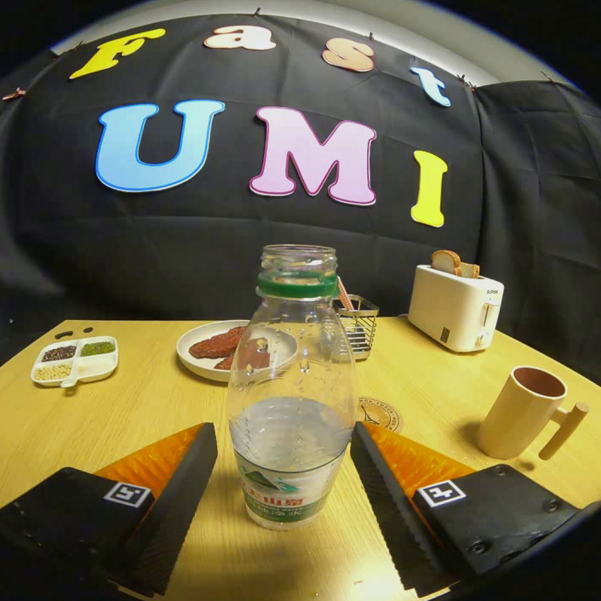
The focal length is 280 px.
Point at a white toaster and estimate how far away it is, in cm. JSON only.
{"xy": [455, 309], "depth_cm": 45.8}
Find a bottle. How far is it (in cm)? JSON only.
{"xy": [292, 370], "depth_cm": 9.8}
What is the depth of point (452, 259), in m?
0.477
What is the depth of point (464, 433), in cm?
24.3
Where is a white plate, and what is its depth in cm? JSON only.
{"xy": [201, 366], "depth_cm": 34.9}
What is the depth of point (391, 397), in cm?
32.6
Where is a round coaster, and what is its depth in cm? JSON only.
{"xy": [379, 413], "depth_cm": 28.9}
